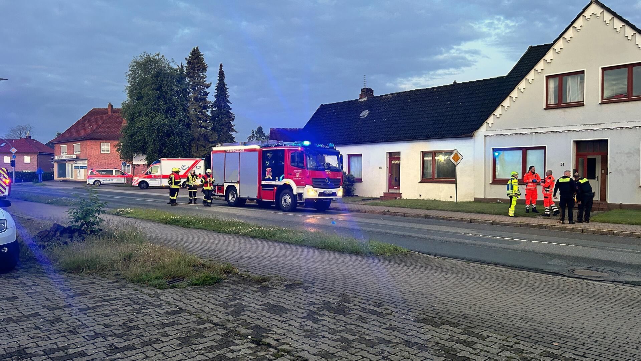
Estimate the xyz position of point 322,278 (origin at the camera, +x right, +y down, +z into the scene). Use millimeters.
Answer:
(28, 1493, 7480)

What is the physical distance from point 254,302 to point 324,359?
1888 millimetres

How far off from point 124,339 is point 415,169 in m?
24.1

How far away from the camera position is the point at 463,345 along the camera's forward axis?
4.61m

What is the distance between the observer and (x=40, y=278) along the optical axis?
6973 millimetres

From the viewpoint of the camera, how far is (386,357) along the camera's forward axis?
427cm

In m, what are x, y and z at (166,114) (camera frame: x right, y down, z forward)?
(-15.38, -6.59, 48.94)

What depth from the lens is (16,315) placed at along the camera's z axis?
5180 mm

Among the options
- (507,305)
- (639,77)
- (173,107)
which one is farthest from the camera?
(173,107)

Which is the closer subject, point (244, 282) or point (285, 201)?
point (244, 282)

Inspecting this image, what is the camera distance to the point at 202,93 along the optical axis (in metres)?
63.2

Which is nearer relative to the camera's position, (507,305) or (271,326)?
(271,326)

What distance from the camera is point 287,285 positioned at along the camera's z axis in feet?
22.5

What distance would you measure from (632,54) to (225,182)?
1844 centimetres

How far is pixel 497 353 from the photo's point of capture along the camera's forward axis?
4.45 m

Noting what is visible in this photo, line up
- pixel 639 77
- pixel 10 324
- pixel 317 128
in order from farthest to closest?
pixel 317 128 > pixel 639 77 > pixel 10 324

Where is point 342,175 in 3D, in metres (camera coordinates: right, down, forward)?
(1.01, -0.22, 22.30)

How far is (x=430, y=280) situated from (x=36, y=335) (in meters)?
5.31

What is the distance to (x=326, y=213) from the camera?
822 inches

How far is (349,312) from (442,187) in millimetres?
21493

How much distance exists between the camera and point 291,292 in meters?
6.44

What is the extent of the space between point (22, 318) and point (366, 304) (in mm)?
3774
